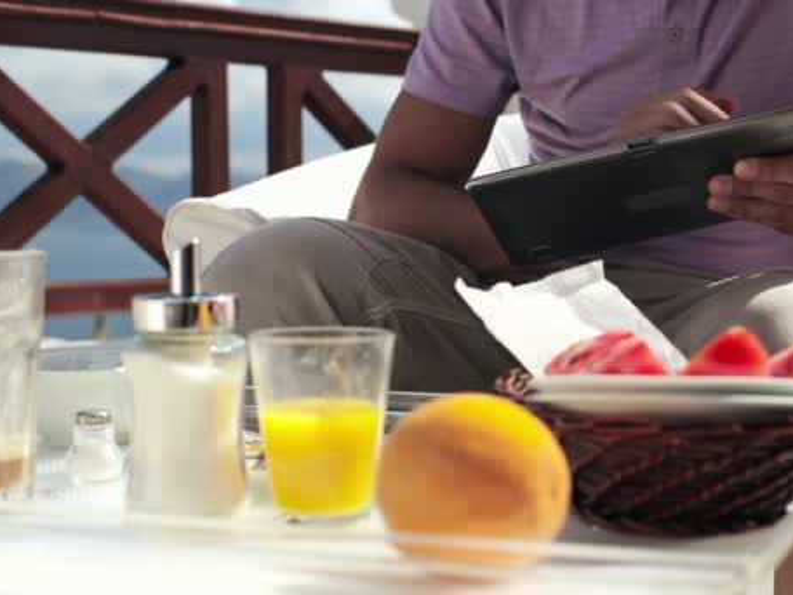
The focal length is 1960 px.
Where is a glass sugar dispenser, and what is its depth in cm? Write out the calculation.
Position in the image: (186, 397)
Edge pixels: (186, 244), (186, 512)
Span in pixels = 512 - 244 = 268 px
Physical span ~ 15.5 cm
Depth = focal length * physical span / span in pixels = 1960 * 15.5 / 268 = 113.4 cm
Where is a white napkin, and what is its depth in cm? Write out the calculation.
Position in the image: (562, 315)
Edge pixels: (458, 293), (684, 355)
Span in pixels = sqrt((684 - 458)**2 + (355 - 293)**2) = 234 px
Physical span ~ 16.3 cm
Depth = focal length * physical span / span in pixels = 1960 * 16.3 / 234 = 136.5 cm
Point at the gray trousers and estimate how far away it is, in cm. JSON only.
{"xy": [459, 340], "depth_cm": 169.0}
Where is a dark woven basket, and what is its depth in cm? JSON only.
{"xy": [687, 468], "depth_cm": 105.4}
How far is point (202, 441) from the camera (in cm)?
114.0
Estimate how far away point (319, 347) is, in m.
1.12
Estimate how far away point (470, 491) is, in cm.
102.5
